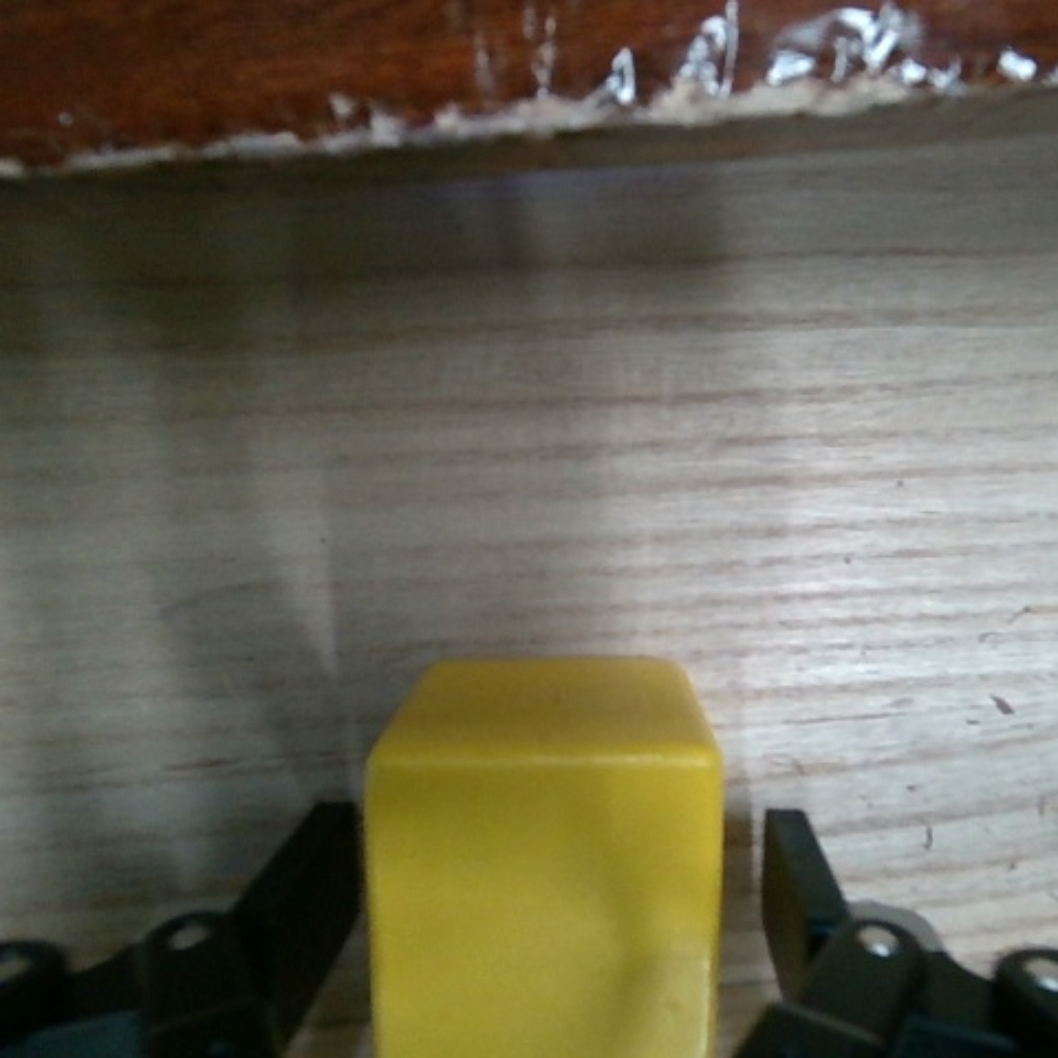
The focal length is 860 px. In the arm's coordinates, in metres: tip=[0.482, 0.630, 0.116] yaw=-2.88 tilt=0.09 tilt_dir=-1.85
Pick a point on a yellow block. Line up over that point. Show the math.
Yellow block: at (541, 816)
Where the gripper would land: (566, 842)
Gap right in the image ≈ -0.003 m
Gap up in the image ≈ 0.024 m
Image right, in the arm's axes = (cos(yaw), sin(yaw)) = (cos(-2.88), sin(-2.88)) = (-0.966, -0.259)
Image up, in the arm's axes = (-sin(yaw), cos(yaw)) = (0.259, -0.966)
Move = gap right × image right + gap up × image up = -0.003 × (-0.966, -0.259) + 0.024 × (0.259, -0.966) = (0.009, -0.022) m
Goal = tip + move = (0.482, 0.630) + (0.009, -0.022) = (0.491, 0.608) m
Length of the move = √(0.009² + (-0.022)²) = 0.024 m
Lined up already (within 0.02 m)? 0.024 ≥ 0.02, so no
